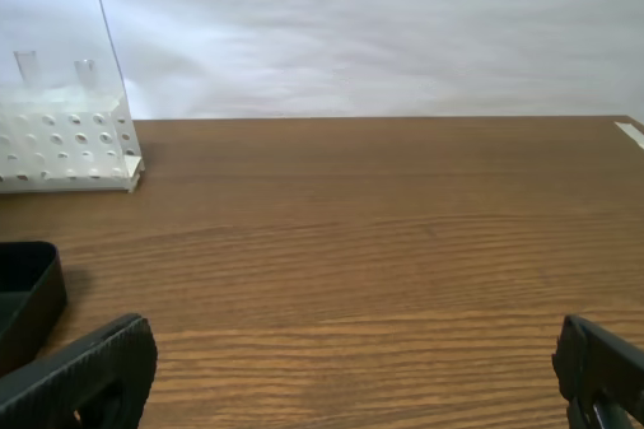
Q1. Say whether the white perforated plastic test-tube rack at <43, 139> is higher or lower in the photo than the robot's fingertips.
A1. higher

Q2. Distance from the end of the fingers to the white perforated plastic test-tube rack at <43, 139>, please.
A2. 432 millimetres

